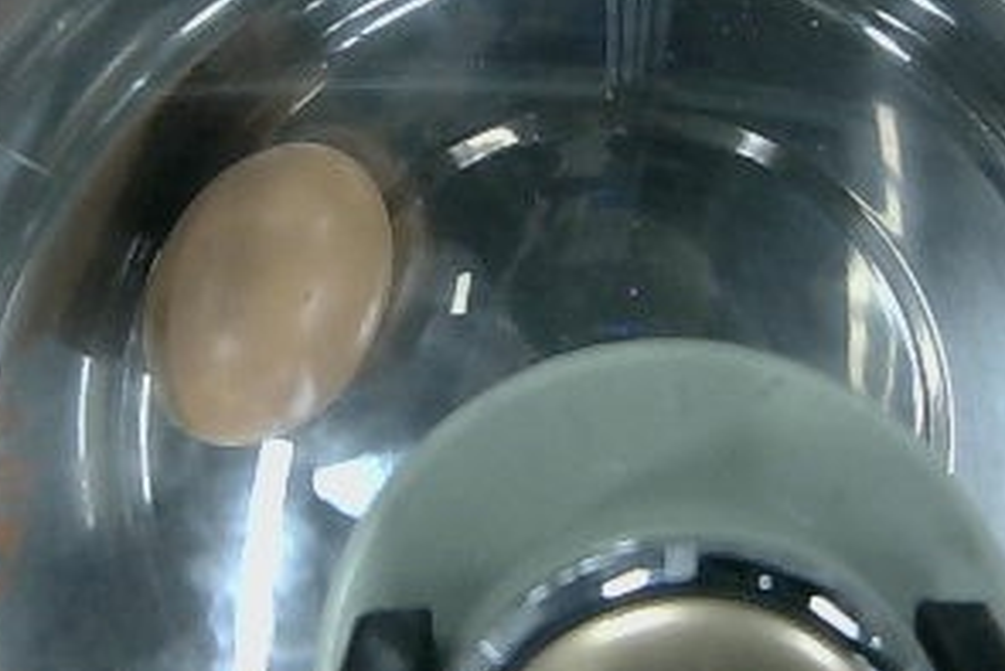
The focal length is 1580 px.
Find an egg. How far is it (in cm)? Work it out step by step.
Position in the image: (267, 284)
Edge pixels: (197, 432), (337, 152)
Span in pixels = sqrt((337 - 197)^2 + (432 - 152)^2) = 313 px
Physical span: about 5.0 cm
Depth = focal length * physical span / span in pixels = 1580 * 5.0 / 313 = 25.2 cm
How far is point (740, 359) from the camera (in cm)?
16.2
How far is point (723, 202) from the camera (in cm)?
27.9
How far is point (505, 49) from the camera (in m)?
0.254
